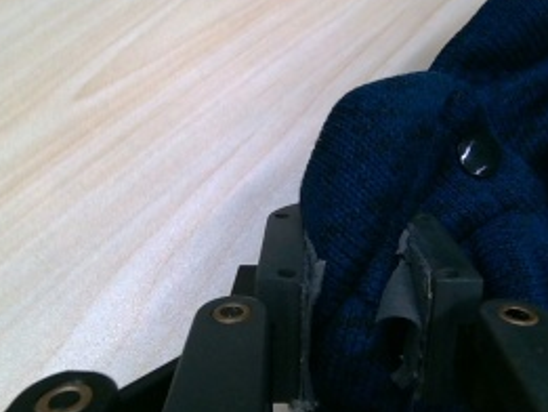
Which is at less depth: the small dark button or point (55, 318)? The small dark button
Give me the range from the camera to point (454, 196). [meters] A rough figure will do. 0.10 m
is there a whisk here No
Of point (334, 318) and point (469, 80), which sits deeper in the scene? Point (469, 80)
